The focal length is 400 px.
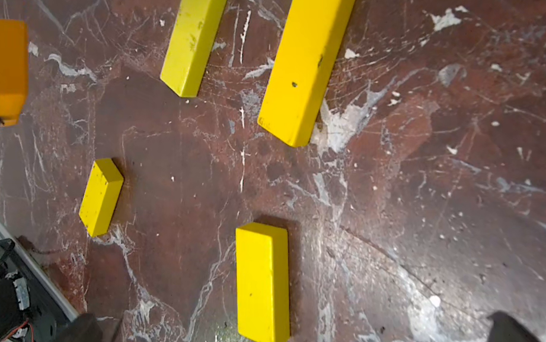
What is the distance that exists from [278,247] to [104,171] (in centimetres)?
19.7

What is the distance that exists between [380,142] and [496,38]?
2.72 inches

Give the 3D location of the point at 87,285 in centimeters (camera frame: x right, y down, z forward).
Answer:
(-18.4, 10.2, 43.2)

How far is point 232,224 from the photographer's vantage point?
27.9cm

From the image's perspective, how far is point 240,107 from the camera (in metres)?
0.261

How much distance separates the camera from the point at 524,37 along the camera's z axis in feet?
0.497

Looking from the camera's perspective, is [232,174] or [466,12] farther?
[232,174]

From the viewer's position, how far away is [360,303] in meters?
0.222

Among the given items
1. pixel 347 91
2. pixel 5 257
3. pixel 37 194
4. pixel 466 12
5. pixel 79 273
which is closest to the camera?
pixel 466 12

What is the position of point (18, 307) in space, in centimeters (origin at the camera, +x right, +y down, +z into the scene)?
(-29.3, 14.1, 50.6)

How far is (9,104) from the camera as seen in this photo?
161 millimetres

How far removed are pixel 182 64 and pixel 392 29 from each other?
0.149 m

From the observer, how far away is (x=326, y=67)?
20.5cm

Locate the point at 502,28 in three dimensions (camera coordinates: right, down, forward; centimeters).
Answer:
(9.6, -5.5, 15.6)

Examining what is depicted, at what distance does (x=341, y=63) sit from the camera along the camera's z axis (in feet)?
0.681

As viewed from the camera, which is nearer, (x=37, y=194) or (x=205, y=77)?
(x=205, y=77)

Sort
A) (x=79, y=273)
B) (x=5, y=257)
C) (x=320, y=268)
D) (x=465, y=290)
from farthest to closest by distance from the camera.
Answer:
1. (x=5, y=257)
2. (x=79, y=273)
3. (x=320, y=268)
4. (x=465, y=290)

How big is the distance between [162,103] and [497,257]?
0.808ft

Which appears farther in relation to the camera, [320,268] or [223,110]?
[223,110]

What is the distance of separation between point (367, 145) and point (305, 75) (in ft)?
0.153

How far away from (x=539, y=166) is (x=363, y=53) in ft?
0.300

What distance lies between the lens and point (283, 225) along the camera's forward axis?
0.821ft

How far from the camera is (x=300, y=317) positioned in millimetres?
250
